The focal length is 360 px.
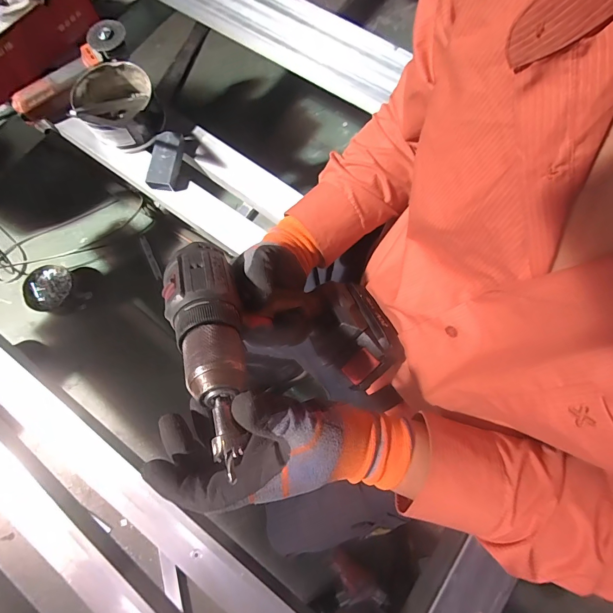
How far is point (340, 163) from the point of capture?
414 millimetres

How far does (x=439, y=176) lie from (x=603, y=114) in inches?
4.66

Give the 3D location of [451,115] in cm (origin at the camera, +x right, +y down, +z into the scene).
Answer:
(10.1, -13.4, 25.5)

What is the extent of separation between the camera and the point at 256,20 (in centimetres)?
92.9

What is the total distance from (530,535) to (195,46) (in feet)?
6.951

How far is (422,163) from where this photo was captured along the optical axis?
0.298 metres

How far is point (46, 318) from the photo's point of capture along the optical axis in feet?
4.210

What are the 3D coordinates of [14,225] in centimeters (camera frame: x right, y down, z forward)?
(-117.5, -32.7, 146.8)

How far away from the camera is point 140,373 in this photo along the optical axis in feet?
4.209

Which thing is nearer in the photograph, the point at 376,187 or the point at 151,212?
the point at 376,187

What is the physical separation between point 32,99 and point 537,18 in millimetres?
985

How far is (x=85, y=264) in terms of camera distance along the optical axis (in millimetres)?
1388

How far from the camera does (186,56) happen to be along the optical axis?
5.555ft

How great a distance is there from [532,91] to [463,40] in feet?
0.283

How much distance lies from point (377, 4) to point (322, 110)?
0.722 m

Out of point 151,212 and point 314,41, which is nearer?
point 314,41

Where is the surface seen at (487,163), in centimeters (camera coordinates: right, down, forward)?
(11.7, -9.3, 23.7)

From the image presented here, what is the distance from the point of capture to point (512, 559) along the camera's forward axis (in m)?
0.270

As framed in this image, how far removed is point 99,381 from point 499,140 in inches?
54.02

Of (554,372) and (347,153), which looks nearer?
(554,372)

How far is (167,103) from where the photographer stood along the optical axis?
169.1 centimetres

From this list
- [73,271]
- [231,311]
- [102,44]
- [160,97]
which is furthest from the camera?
[160,97]

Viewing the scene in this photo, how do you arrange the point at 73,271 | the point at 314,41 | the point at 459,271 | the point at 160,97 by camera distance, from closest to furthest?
the point at 459,271
the point at 314,41
the point at 73,271
the point at 160,97
